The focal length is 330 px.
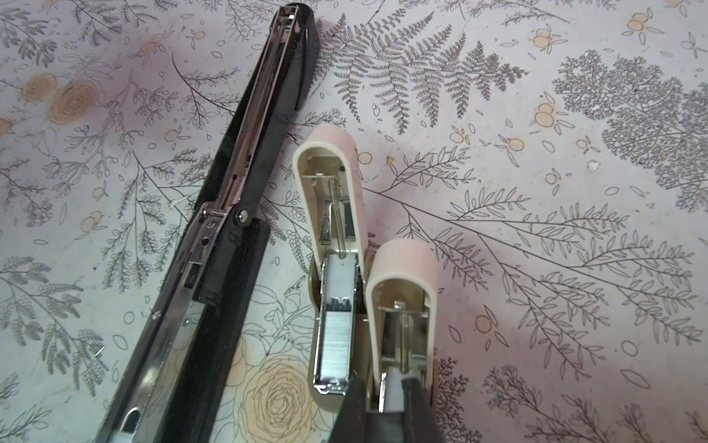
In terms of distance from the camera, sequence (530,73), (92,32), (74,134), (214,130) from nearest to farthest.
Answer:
1. (530,73)
2. (214,130)
3. (74,134)
4. (92,32)

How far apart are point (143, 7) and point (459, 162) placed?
30.0 centimetres

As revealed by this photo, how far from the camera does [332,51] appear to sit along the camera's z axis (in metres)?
0.234

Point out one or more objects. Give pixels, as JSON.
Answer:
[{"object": "open cream stapler", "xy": [399, 313]}]

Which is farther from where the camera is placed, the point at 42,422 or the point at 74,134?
the point at 74,134

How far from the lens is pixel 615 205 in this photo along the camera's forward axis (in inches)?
6.14

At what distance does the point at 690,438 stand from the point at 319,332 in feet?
0.506

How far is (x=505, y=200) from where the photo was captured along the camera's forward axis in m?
0.169

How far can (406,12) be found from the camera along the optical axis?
23.5cm

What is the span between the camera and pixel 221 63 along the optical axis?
25.1cm

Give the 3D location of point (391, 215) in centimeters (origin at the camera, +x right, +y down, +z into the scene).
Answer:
(2.1, -0.3, 17.9)

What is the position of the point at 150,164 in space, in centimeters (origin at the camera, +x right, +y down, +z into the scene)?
(-13.1, -3.5, 22.6)

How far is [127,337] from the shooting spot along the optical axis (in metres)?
0.184

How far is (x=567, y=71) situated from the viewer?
190 millimetres

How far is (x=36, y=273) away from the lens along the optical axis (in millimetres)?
211

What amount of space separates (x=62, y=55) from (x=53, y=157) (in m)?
0.102

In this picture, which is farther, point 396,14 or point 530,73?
point 396,14

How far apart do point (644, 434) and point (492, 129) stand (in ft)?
0.493
